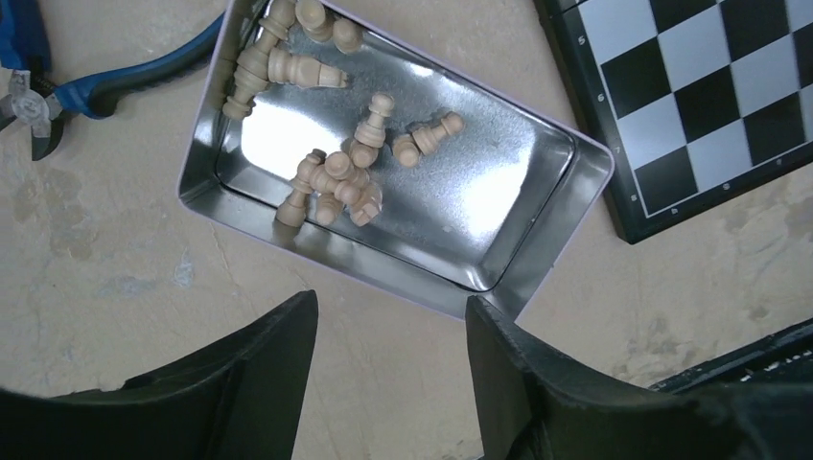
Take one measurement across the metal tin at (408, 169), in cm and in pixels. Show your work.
Actual size ≈ 19.4 cm
Edges: (206, 88), (570, 235)
Apparent size = sqrt((570 - 206)^2 + (235 - 88)^2) = 393 px
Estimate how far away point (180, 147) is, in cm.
23.8
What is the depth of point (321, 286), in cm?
27.5
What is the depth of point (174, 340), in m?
0.285
